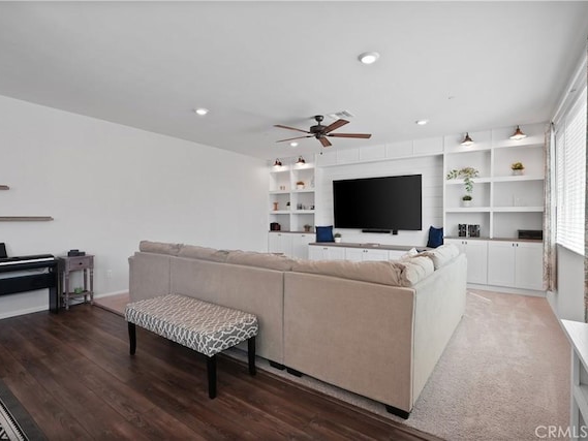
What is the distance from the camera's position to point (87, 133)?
14.7 feet

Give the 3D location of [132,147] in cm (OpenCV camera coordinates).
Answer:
(-262, -120, 499)

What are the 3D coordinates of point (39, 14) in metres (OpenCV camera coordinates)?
(-1.84, -1.49, 2.24)

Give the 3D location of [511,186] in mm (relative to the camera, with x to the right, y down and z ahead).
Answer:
(3664, -575, 4980)

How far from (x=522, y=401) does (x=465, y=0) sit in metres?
2.71

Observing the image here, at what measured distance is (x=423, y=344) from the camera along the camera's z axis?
6.42 feet

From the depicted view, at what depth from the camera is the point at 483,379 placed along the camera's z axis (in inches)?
87.6

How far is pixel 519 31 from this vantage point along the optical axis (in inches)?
91.1

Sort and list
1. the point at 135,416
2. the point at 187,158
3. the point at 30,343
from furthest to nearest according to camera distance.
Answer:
the point at 187,158
the point at 30,343
the point at 135,416

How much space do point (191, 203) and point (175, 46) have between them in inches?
144

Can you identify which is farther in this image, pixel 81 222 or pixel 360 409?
pixel 81 222

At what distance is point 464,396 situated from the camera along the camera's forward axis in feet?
6.64

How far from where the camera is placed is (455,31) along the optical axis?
232 cm

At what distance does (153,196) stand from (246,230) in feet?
7.73

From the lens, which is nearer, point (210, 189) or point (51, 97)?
point (51, 97)

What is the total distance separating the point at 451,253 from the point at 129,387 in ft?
9.47

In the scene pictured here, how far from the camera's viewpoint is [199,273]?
2.94 m

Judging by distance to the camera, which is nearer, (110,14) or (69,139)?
(110,14)

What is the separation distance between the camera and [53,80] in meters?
3.27

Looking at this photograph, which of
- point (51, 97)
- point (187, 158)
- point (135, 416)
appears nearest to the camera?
point (135, 416)

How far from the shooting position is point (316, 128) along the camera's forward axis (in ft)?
13.3

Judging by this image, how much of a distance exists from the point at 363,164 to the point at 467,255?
8.92 feet

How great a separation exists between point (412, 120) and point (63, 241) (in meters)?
5.28
